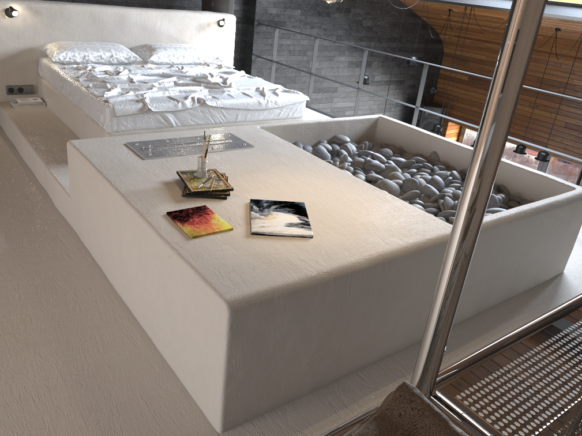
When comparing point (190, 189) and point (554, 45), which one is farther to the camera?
point (554, 45)

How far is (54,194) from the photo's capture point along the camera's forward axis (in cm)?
342

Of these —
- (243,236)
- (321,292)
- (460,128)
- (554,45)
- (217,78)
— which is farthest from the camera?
(460,128)

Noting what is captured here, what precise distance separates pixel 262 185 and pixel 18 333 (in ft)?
4.30

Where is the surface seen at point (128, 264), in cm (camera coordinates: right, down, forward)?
(-75, 22, 238)

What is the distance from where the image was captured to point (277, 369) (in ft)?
6.37

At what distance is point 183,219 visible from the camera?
2.16 metres

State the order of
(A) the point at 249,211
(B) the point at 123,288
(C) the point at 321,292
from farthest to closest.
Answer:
1. (B) the point at 123,288
2. (A) the point at 249,211
3. (C) the point at 321,292

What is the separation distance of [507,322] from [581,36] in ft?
20.5

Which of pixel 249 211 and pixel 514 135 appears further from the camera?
pixel 514 135

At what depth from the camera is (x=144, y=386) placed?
2.08 meters

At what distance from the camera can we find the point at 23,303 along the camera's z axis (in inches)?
97.4

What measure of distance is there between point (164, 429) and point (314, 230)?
3.22 ft

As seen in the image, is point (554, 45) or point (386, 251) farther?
point (554, 45)

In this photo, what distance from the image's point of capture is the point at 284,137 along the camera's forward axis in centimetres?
384

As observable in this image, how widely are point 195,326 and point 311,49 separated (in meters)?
7.33

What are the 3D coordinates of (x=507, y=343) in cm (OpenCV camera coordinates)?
(25, 15, 60)

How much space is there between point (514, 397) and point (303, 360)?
5.07 feet

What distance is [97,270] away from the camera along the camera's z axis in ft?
9.21

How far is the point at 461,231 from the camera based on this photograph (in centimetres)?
43

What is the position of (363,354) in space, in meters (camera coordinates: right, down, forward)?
(0.32, 0.61, 2.27)

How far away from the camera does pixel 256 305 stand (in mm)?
1737

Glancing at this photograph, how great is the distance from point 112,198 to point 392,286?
1360mm
